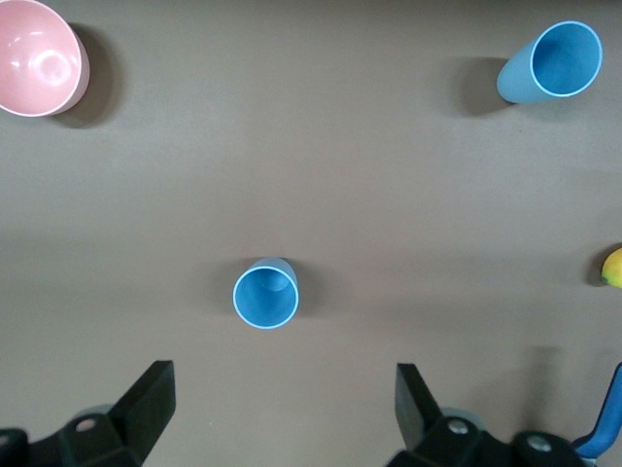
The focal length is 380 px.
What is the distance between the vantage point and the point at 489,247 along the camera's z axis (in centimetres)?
54.1

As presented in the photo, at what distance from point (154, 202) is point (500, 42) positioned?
522 millimetres

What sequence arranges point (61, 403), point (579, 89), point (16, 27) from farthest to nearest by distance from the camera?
point (61, 403)
point (16, 27)
point (579, 89)

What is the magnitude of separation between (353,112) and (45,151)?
0.434 meters

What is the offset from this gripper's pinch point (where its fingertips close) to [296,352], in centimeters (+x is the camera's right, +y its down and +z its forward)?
(-1.5, 11.8, 40.6)

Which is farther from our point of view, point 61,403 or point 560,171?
point 61,403

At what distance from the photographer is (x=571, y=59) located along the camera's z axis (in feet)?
1.433

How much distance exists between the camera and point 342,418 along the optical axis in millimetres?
587

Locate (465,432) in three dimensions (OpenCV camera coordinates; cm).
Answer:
(4.1, 5.3, 10.1)

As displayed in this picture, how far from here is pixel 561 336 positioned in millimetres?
563

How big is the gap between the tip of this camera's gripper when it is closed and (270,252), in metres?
0.386

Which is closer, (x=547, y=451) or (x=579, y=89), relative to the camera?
(x=547, y=451)

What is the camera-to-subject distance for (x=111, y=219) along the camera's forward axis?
1.764 feet

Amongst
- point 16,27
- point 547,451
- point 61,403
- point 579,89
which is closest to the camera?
point 547,451

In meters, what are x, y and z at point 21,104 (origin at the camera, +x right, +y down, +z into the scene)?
(-0.379, -0.169, 0.484)

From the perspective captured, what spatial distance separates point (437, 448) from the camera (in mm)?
95

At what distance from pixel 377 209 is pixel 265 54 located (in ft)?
0.848

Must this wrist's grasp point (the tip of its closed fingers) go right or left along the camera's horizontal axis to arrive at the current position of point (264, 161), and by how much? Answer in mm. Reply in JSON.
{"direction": "left", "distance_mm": 57}

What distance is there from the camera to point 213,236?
0.541 m

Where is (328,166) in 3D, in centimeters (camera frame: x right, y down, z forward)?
(2.1, -9.5, 52.4)

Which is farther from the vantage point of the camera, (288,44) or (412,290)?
(412,290)

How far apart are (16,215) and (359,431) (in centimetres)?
60.7

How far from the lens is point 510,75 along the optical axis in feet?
1.504

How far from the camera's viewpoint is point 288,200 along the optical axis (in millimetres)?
532

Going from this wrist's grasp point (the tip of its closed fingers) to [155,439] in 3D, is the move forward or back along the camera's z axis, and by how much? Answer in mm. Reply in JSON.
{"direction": "back", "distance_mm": 31}

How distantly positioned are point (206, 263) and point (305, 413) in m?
0.281

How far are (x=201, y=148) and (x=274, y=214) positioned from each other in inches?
5.35
